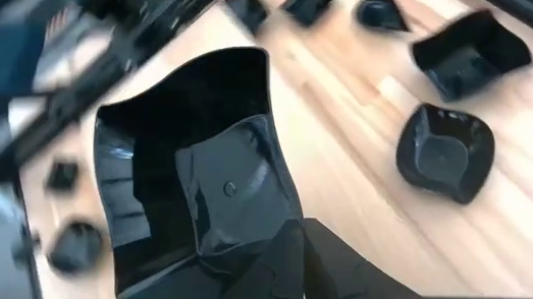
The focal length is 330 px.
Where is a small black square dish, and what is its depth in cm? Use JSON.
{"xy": [445, 148], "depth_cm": 32.8}
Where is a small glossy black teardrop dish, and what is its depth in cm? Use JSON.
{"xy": [379, 16], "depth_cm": 40.6}
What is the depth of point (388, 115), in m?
0.38
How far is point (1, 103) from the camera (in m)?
0.52
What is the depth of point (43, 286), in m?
0.50
